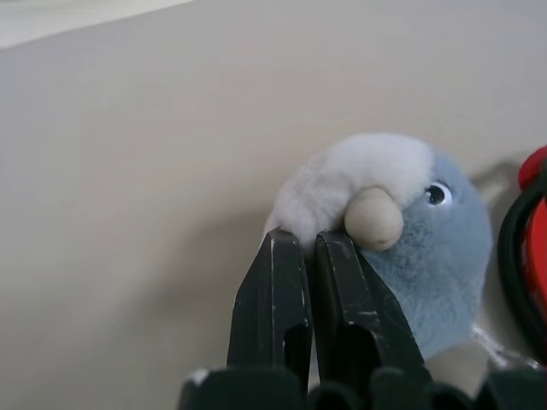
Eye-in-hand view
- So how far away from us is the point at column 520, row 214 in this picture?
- 16.1 cm
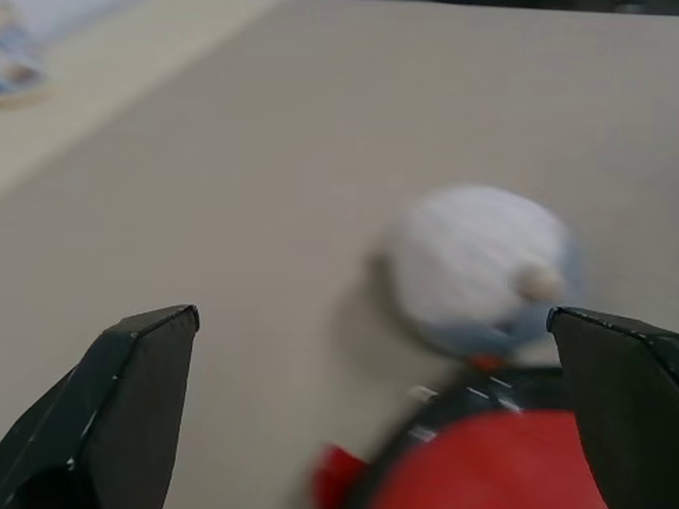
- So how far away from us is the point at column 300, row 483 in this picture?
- 20.9 cm
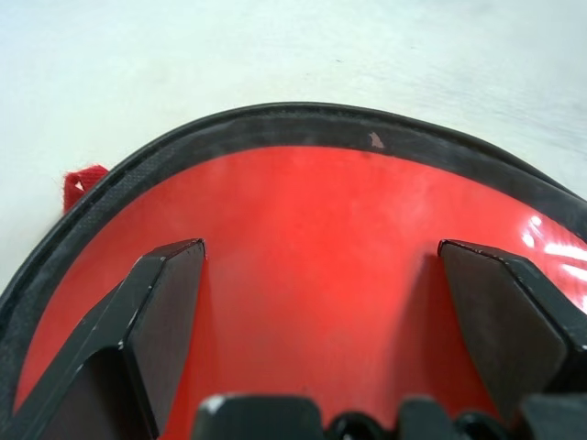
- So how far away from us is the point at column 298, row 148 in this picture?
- 13.3 cm
